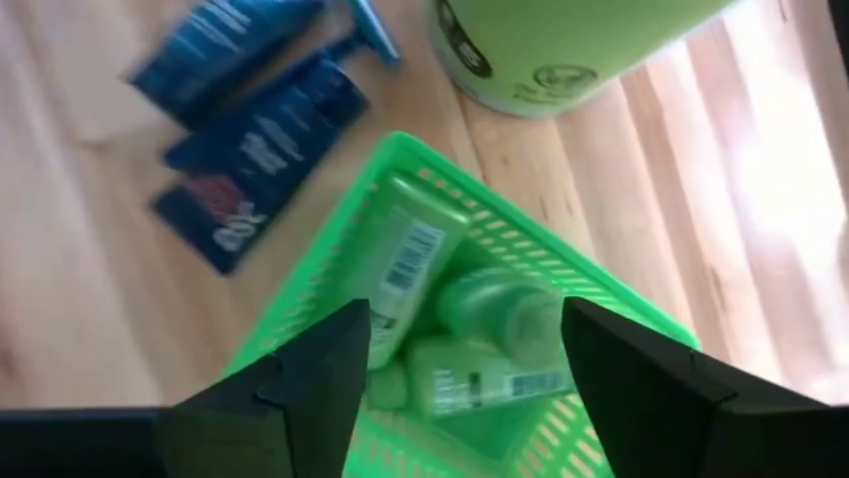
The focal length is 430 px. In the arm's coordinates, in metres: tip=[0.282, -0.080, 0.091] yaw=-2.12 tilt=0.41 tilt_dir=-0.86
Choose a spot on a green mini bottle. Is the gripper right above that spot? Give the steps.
Green mini bottle: at (411, 234)
Spot straight below the gripper: (451, 296)
Offset right in the picture ~ -0.013 m
Offset up in the picture ~ 0.021 m
Picture right, in the arm's axes = (cos(yaw), sin(yaw)) = (cos(-2.12), sin(-2.12)) = (-0.522, -0.853)
Picture up, in the arm's axes = (-sin(yaw), cos(yaw)) = (0.853, -0.522)
Move = offset right * picture right + offset up * picture up = -0.013 * (-0.522, -0.853) + 0.021 * (0.853, -0.522) = (0.025, 0.000) m
Target = tip + move = (0.282, -0.080) + (0.025, 0.000) = (0.307, -0.080) m
Length of the move = sqrt(0.025**2 + 0.000**2) = 0.025 m
Lined up (within 0.02 m)? 0.025 >= 0.02, so no
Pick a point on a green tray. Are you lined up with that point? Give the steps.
Green tray: at (532, 440)
Spot straight below the gripper: (451, 296)
Offset right in the picture ~ 0.048 m
Offset up in the picture ~ -0.073 m
Picture right, in the arm's axes = (cos(yaw), sin(yaw)) = (cos(-2.12), sin(-2.12)) = (-0.522, -0.853)
Picture up, in the arm's axes = (-sin(yaw), cos(yaw)) = (0.853, -0.522)
Move = offset right * picture right + offset up * picture up = 0.048 * (-0.522, -0.853) + (-0.073) * (0.853, -0.522) = (-0.087, -0.003) m
Target = tip + move = (0.282, -0.080) + (-0.087, -0.003) = (0.195, -0.083) m
Length of the move = sqrt((-0.087)**2 + (-0.003)**2) = 0.087 m
Lined up (within 0.02 m)? 0.087 >= 0.02, so no
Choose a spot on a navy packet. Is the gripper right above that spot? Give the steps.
Navy packet: at (263, 145)
Spot straight below the gripper: (451, 296)
Offset right in the picture ~ -0.073 m
Offset up in the picture ~ 0.058 m
Picture right, in the arm's axes = (cos(yaw), sin(yaw)) = (cos(-2.12), sin(-2.12)) = (-0.522, -0.853)
Picture up, in the arm's axes = (-sin(yaw), cos(yaw)) = (0.853, -0.522)
Move = offset right * picture right + offset up * picture up = -0.073 * (-0.522, -0.853) + 0.058 * (0.853, -0.522) = (0.088, 0.032) m
Target = tip + move = (0.282, -0.080) + (0.088, 0.032) = (0.370, -0.048) m
Length of the move = sqrt(0.088**2 + 0.032**2) = 0.094 m
Lined up (within 0.02 m)? 0.094 >= 0.02, so no
